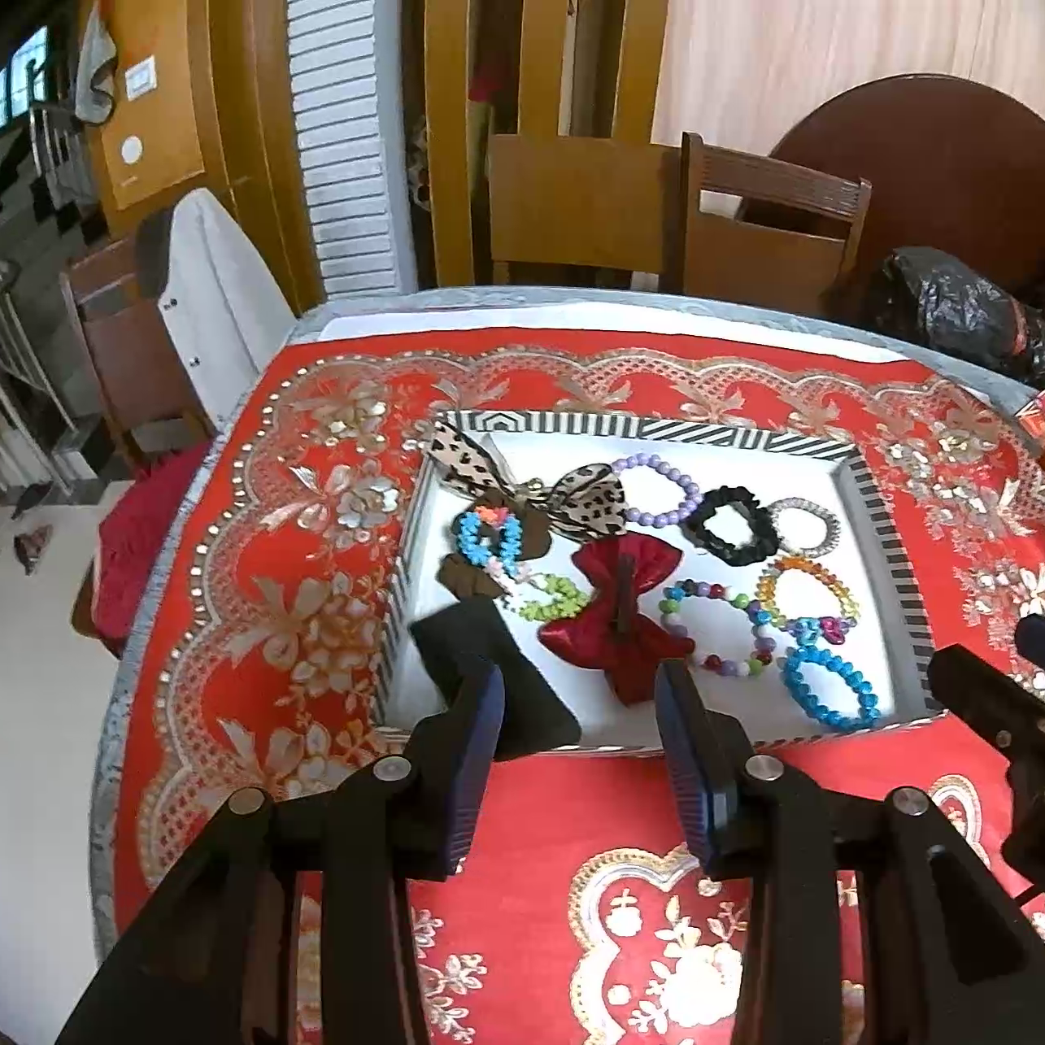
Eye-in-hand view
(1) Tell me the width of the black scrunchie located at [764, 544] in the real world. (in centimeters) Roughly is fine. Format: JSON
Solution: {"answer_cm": 6}
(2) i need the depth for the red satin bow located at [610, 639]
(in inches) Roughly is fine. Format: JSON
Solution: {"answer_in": 11}
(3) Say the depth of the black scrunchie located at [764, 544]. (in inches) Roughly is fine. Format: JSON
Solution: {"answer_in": 13}
